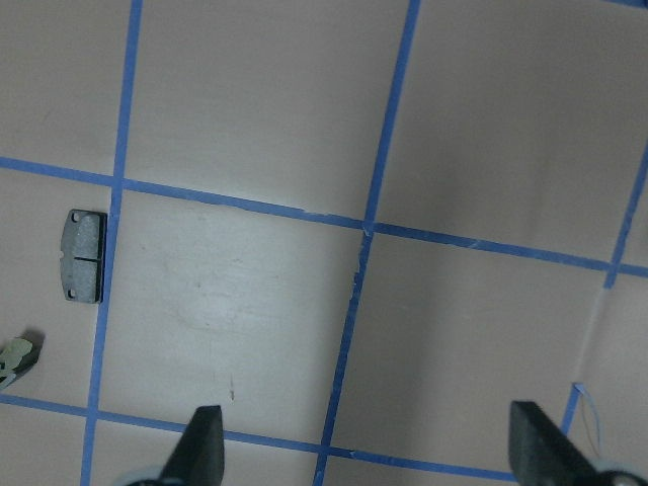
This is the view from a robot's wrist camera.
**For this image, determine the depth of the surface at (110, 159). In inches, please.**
17.2 inches

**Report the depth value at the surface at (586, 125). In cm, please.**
43.3 centimeters

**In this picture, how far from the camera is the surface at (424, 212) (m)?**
0.446 meters

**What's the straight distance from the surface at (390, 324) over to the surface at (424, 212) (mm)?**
116 millimeters

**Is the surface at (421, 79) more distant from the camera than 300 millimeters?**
Yes

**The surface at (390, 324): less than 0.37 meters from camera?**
No

